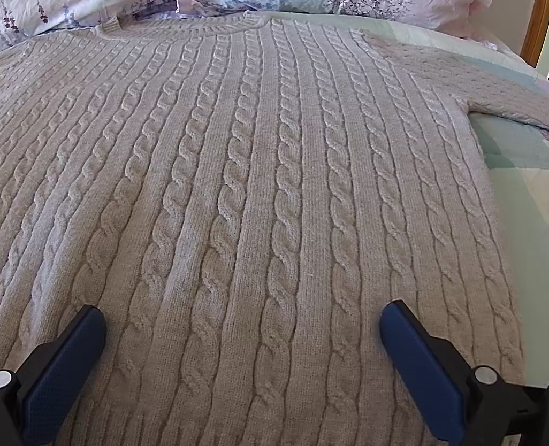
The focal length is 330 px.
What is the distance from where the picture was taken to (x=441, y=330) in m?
0.111

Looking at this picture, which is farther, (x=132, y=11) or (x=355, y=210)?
(x=132, y=11)

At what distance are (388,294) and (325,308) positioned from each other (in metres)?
0.026

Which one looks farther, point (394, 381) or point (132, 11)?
point (132, 11)

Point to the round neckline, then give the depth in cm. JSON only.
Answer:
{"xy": [239, 24], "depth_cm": 32.5}

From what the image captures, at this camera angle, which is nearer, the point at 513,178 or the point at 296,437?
the point at 296,437

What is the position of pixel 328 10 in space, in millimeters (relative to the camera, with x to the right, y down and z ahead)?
(77, -278, 369)

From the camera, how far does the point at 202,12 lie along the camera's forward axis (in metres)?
0.358

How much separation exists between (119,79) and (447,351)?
10.80 inches

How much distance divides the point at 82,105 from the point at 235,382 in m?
0.213

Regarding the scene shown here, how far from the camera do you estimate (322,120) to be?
0.631ft

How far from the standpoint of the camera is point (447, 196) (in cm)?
15.6

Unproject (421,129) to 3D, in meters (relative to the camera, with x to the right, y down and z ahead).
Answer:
(0.097, -0.060, 0.195)

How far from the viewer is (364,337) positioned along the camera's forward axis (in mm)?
110

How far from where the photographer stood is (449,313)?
0.380ft

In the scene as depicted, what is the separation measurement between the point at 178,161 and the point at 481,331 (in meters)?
0.160

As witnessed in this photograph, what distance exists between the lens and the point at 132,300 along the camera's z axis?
0.112 metres

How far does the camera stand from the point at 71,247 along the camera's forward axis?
0.396ft
